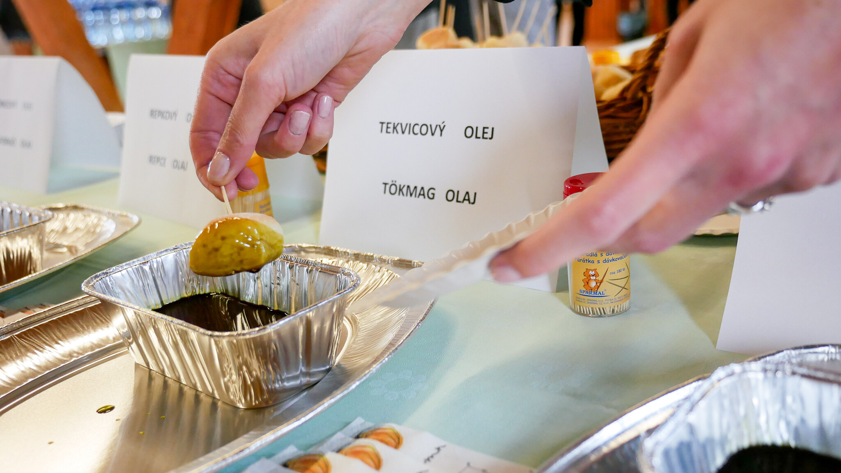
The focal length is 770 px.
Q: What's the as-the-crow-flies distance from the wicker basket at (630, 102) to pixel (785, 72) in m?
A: Around 0.298 meters
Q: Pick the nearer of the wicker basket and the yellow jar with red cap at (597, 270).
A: The yellow jar with red cap
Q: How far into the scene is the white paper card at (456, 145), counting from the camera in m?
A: Around 0.518 meters
